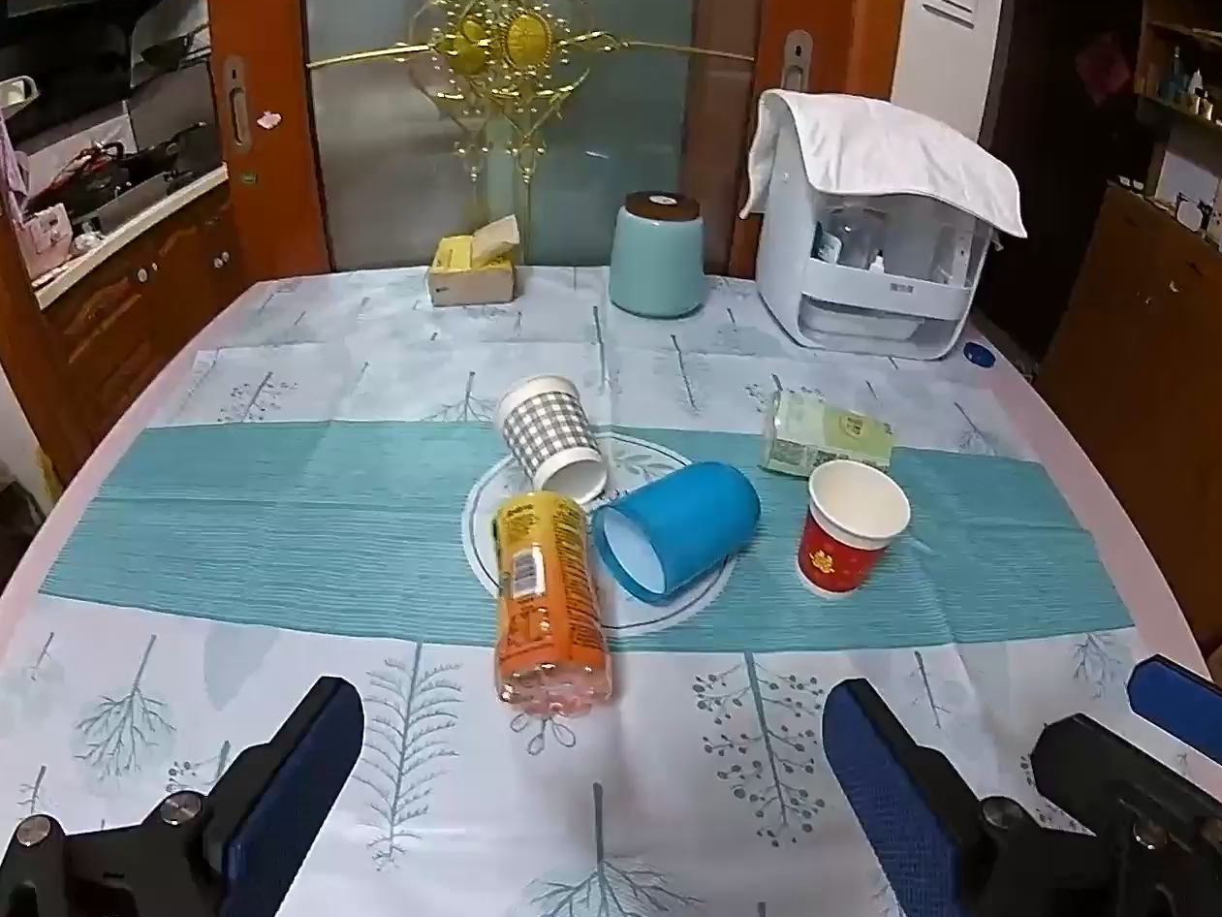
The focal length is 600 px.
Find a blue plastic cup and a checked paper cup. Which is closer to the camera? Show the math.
Blue plastic cup: pixel (677, 535), depth ≈ 35.9 cm
Checked paper cup: pixel (550, 437), depth ≈ 41.6 cm
Depths: 35.9 < 41.6
Closer to the camera: blue plastic cup
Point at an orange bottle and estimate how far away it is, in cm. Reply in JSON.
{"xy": [548, 600], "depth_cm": 31.4}
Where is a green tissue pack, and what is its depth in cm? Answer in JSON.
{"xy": [832, 434], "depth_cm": 43.7}
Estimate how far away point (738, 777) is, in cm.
30.3
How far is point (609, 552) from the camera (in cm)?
40.7
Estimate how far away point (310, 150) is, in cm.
64.6
